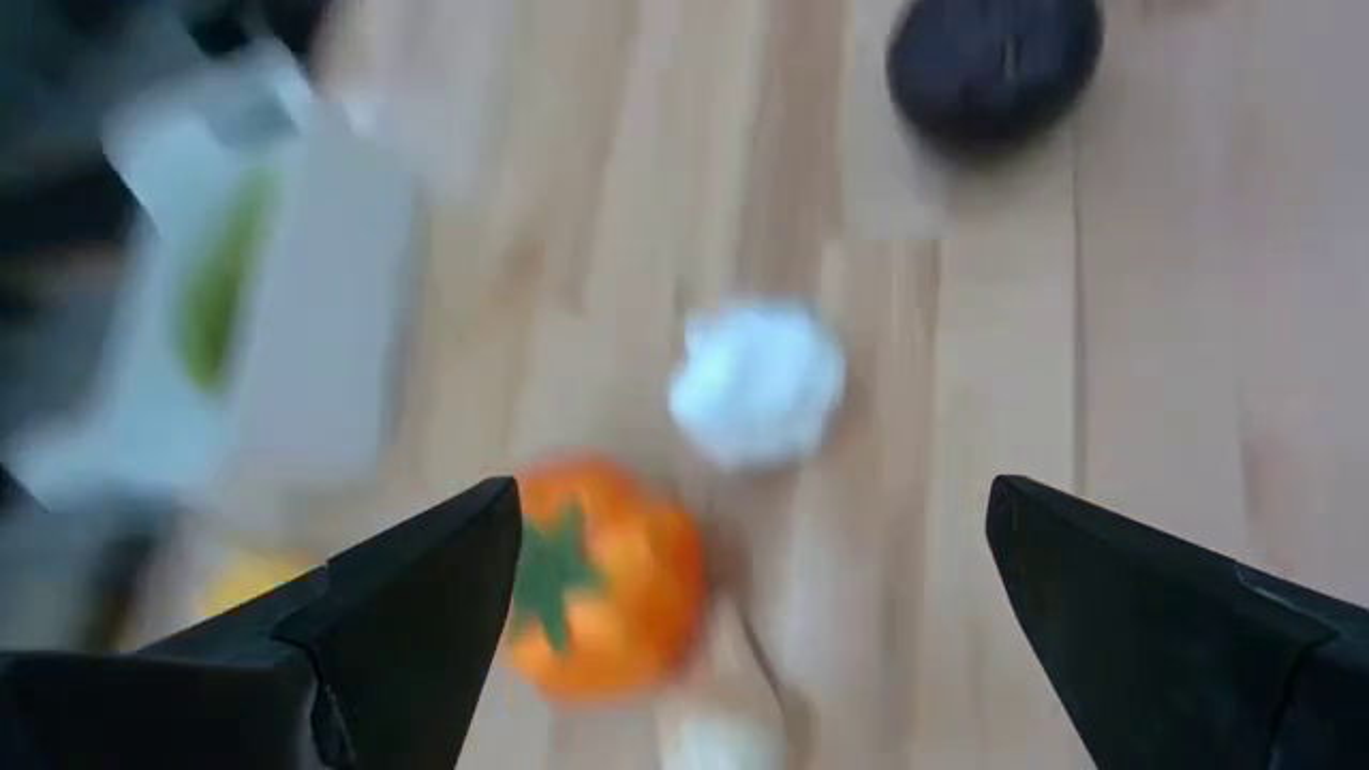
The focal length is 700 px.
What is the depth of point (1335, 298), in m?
0.20
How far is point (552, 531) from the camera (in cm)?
21.0
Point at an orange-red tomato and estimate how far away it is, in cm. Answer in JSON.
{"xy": [606, 612], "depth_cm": 20.1}
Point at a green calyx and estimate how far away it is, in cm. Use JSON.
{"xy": [559, 570], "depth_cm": 20.7}
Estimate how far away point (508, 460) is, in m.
0.30
